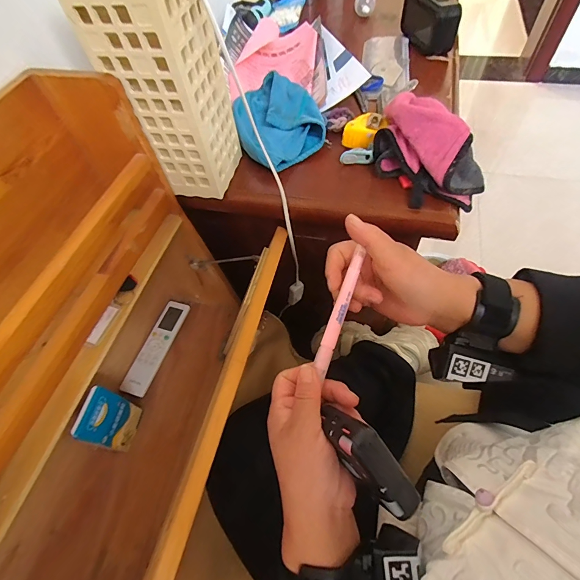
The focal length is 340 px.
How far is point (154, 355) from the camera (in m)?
0.67
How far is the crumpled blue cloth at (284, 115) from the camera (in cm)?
53.2
